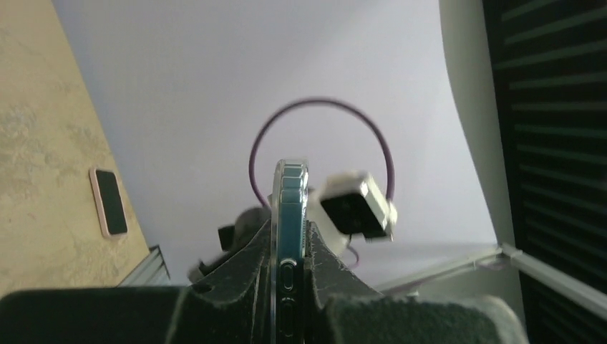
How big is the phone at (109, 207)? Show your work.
Real size: about 14.9 cm
Opposite edges: (102, 169), (116, 237)
Size in pixels = sqrt((116 - 102)^2 + (237 - 169)^2) = 69 px
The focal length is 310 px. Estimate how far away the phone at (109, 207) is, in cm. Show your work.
Depth = focal length * real size / size in pixels = 310 * 14.9 / 69 = 66.9 cm
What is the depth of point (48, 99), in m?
0.574
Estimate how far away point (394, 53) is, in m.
0.805
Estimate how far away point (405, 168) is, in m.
0.846
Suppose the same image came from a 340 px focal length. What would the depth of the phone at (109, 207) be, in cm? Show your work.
Depth = focal length * real size / size in pixels = 340 * 14.9 / 69 = 73.4 cm
